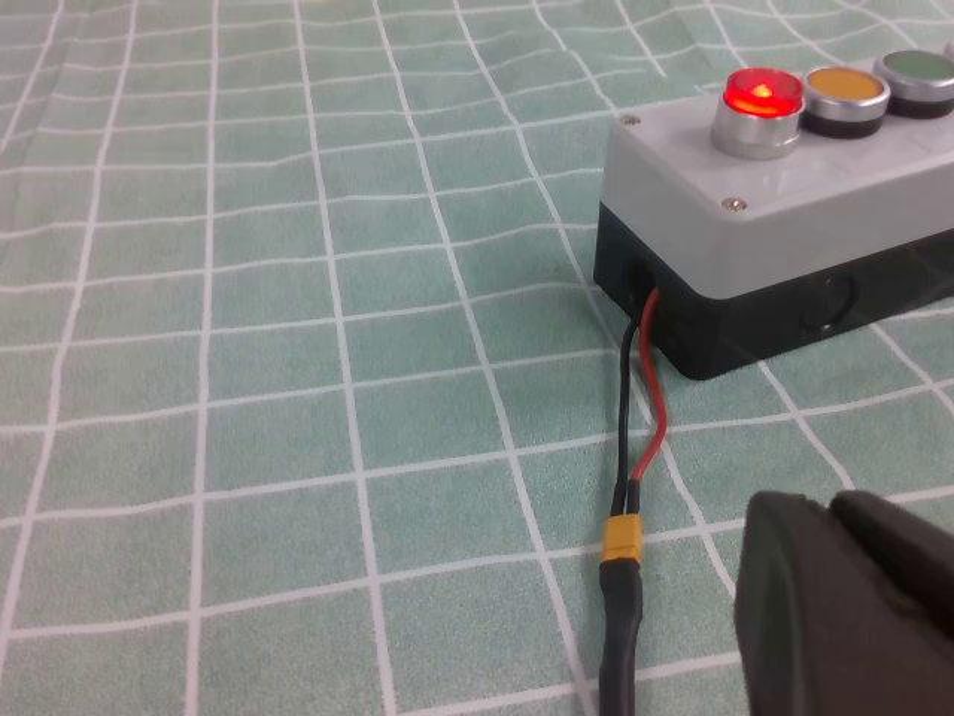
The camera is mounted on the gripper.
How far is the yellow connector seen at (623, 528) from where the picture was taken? ~25.3 centimetres
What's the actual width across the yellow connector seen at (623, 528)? ~1.0 centimetres
